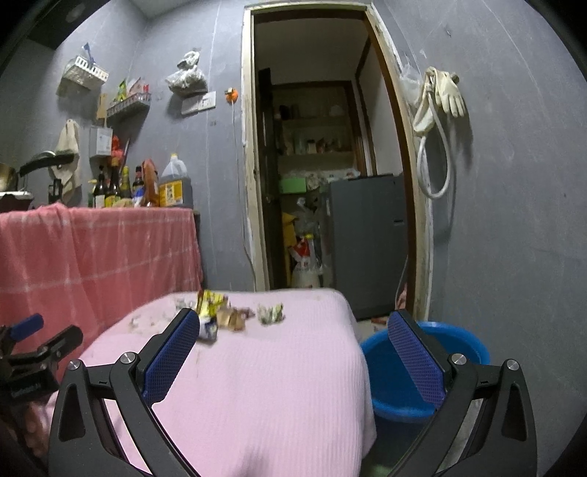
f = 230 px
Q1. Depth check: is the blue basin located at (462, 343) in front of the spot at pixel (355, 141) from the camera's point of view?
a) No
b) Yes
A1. b

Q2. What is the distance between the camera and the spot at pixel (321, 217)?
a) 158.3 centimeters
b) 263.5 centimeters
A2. a

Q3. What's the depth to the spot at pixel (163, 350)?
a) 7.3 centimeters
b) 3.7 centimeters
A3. a

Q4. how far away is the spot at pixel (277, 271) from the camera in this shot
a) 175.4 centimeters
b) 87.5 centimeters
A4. a

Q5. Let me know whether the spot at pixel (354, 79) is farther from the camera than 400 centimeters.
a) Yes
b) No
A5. b

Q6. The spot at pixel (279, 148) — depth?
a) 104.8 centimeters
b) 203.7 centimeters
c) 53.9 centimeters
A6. b

